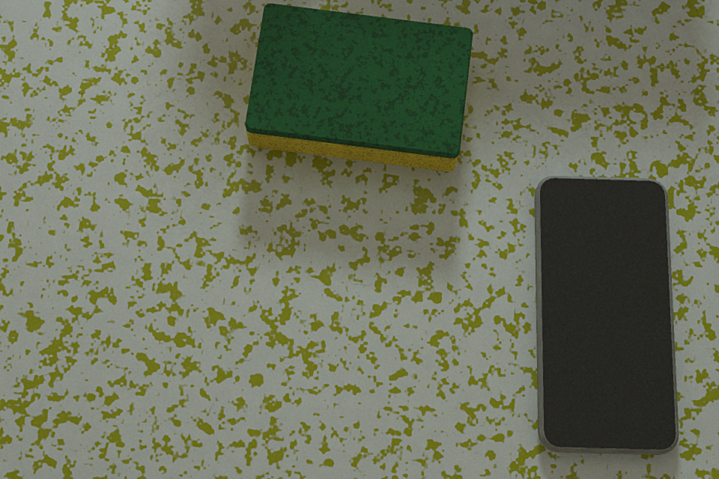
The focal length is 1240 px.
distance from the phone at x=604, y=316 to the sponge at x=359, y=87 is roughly eighteen centimetres
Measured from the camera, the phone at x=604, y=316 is sixty-five centimetres away.
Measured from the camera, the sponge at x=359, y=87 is sixty-six centimetres away.
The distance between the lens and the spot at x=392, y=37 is sixty-six centimetres.
